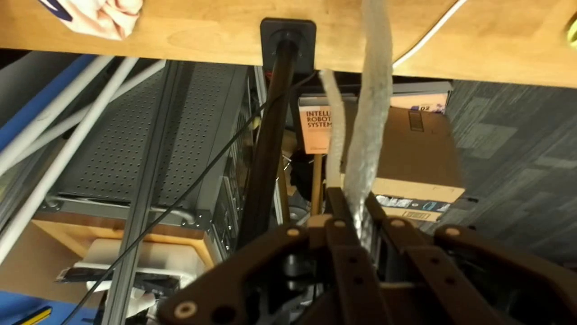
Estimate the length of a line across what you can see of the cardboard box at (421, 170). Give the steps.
Physical size ≈ 31.6 cm
Endpoints: (414, 218), (430, 113)
Size in the image = sqrt((430 - 414)^2 + (218 - 113)^2) = 106 px
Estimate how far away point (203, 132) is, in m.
1.159
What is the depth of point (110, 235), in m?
0.956
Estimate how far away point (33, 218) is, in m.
0.946
